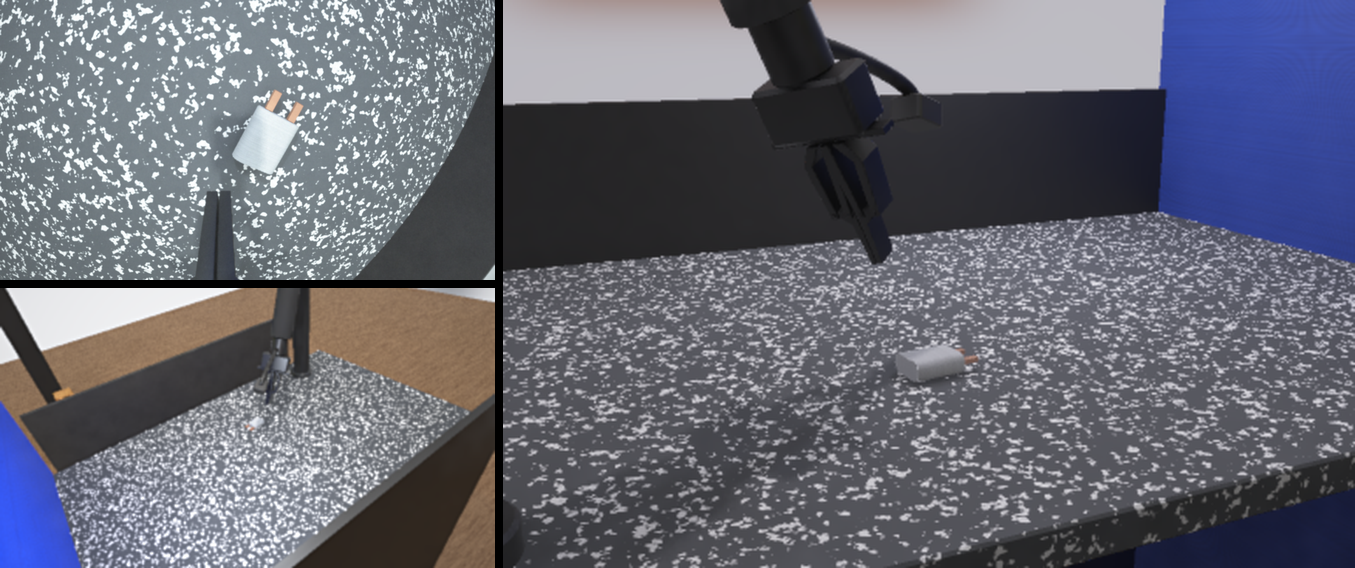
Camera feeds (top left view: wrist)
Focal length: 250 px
Query: Depth estimate for the charger located at 266,136, please. Answer in cm. Number only.
Result: 19.9
Query: Depth estimate for the spot at 330,98, please. Answer in cm. Number only.
Result: 22.0
Query: Depth estimate for the spot at 69,118, please. Answer in cm. Number only.
Result: 17.7
Query: Depth estimate for the spot at 193,185, please. Answer in cm. Number only.
Result: 21.9
Query: Depth estimate for the spot at 182,4, please. Answer in cm. Number only.
Result: 17.1
Query: Depth estimate for the spot at 297,236, please. Answer in cm. Number only.
Result: 26.4
